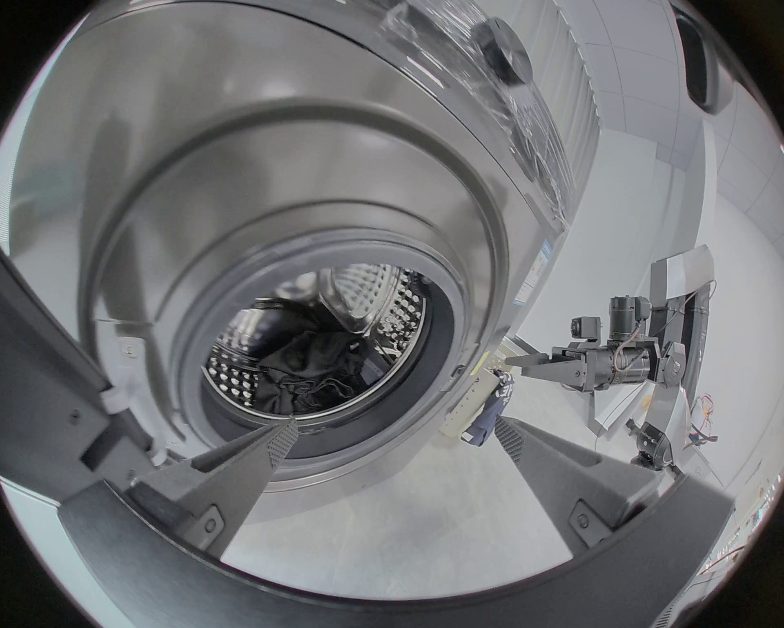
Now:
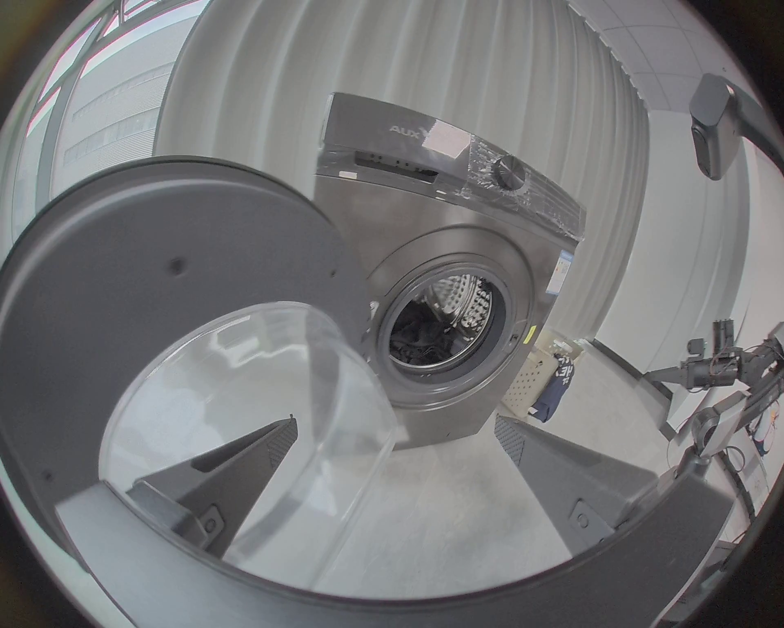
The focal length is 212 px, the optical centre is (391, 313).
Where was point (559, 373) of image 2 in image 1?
[499, 393]
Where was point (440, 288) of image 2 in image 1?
[350, 281]
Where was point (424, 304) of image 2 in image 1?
[321, 307]
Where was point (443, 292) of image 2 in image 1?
[354, 288]
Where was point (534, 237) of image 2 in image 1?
[522, 205]
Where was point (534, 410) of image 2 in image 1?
[469, 436]
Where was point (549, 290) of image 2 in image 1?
[517, 299]
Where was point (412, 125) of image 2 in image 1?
out of view
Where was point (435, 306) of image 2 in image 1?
[338, 308]
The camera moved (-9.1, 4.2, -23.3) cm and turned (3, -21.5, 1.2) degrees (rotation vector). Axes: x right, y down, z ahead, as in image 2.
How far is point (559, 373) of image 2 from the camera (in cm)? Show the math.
Same point in image 1: (499, 393)
Lens distortion: too large to triangulate
Depth ≈ 65.0 cm
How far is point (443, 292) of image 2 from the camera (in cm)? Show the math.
Same point in image 1: (354, 288)
Lens distortion: small
With the camera's turn undone = (354, 288) rotated by (-3, 21.5, -1.2) degrees = (434, 299)
Shift in x = 434 − 443 = -9 px, too small to triangulate
Depth ≈ 71.7 cm
